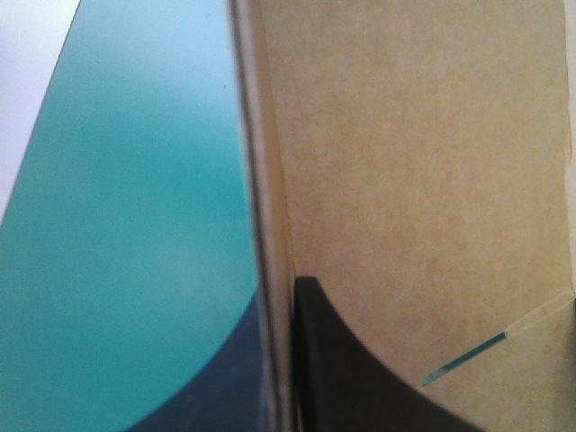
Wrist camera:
1. Report the depth value at the spot at pixel x=209, y=416.
It's roughly 2.4in from the lens.
2. distance camera the spot at pixel x=168, y=301
Depth: 15.3in.
3. Find the depth of the spot at pixel x=225, y=417.
It's 2.4in away.
4. I'm wondering how far the spot at pixel x=87, y=103 is from the spot at pixel x=24, y=276.
Looks like 7.6in.
5. Tell me: the spot at pixel x=435, y=411 or the spot at pixel x=87, y=103, which is nearer the camera?
That would be the spot at pixel x=435, y=411.
